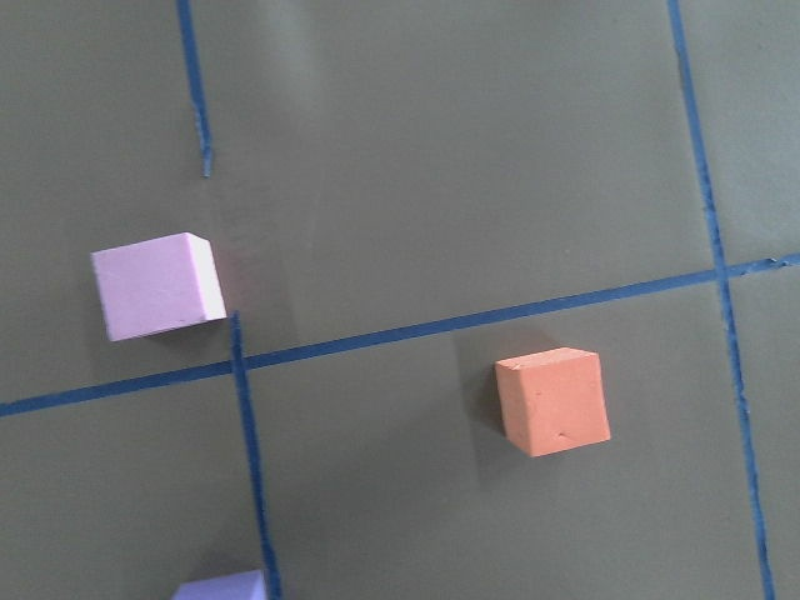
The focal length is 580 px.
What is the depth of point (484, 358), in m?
0.460
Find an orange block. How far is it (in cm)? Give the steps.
Pixel: (551, 390)
Opposite edges: (503, 411), (602, 391)
Apparent size = sqrt((602 - 503)**2 + (411 - 391)**2) = 101 px
Real size ~ 7.6 cm
Depth = focal length * real size / apparent size = 580 * 7.6 / 101 = 43.6 cm
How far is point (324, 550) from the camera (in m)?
0.443
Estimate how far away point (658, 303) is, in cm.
47.5
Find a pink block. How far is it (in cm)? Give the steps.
Pixel: (159, 284)
Opposite edges: (148, 240), (168, 329)
Apparent size = sqrt((168 - 148)**2 + (329 - 240)**2) = 91 px
Real size ~ 5.9 cm
Depth = focal length * real size / apparent size = 580 * 5.9 / 91 = 37.6 cm
